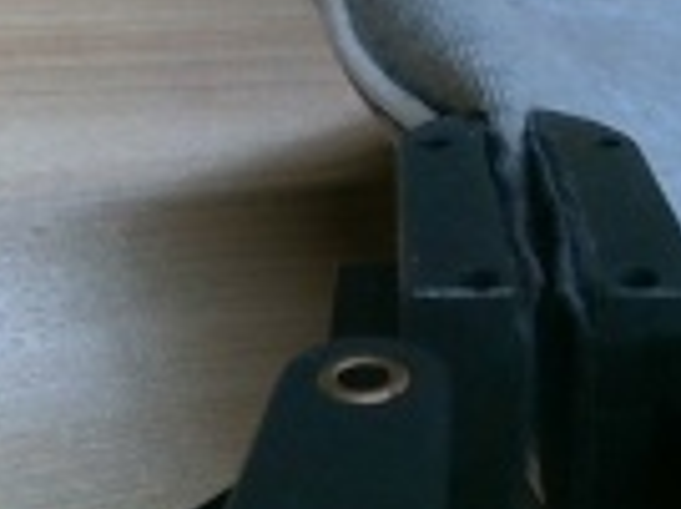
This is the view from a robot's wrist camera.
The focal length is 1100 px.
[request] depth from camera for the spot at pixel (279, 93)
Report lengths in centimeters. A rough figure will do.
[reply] 19
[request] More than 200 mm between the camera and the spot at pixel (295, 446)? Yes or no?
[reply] No
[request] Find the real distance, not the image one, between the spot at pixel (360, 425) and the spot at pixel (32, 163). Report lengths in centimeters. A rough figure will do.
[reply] 11
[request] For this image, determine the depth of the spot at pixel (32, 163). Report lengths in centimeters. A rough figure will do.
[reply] 17
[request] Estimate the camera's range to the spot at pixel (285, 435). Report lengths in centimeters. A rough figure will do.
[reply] 7
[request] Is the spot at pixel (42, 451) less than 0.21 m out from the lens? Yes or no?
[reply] Yes
